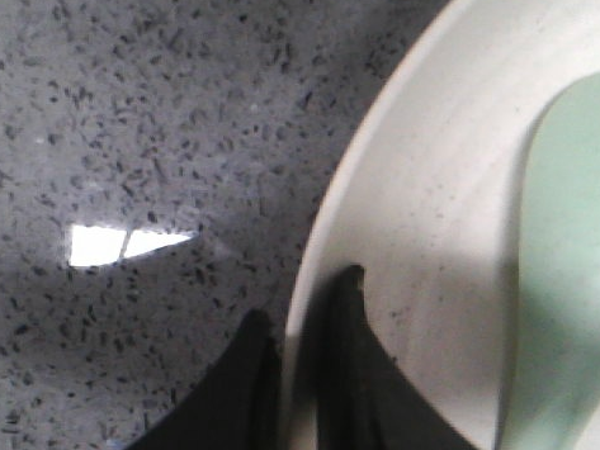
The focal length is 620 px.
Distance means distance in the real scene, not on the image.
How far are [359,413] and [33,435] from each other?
9.2cm

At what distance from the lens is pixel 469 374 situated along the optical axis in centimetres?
14.5

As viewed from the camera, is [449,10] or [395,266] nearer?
[449,10]

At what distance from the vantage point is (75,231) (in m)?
0.14

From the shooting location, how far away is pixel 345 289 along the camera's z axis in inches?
4.76

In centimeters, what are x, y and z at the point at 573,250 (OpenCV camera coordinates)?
(6.2, 0.6, 14.0)

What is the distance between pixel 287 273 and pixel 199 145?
3.4cm

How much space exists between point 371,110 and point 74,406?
0.304 ft

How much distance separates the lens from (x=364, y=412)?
83mm

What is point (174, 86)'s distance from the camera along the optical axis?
134mm

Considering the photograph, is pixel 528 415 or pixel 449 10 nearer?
pixel 449 10

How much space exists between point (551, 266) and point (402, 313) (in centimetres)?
3.5

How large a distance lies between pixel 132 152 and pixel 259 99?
1.17 inches

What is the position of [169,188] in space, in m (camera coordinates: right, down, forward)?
(-0.029, -0.008, 0.137)

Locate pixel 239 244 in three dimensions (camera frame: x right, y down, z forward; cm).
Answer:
(-1.4, 0.4, 13.9)

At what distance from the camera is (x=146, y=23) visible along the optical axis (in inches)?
5.20

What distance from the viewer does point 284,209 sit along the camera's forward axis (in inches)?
5.43

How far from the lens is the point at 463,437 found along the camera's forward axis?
0.251ft

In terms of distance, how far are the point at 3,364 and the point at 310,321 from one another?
0.07 metres

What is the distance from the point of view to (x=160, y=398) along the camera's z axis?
14.2 cm

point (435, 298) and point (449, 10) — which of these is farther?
point (435, 298)
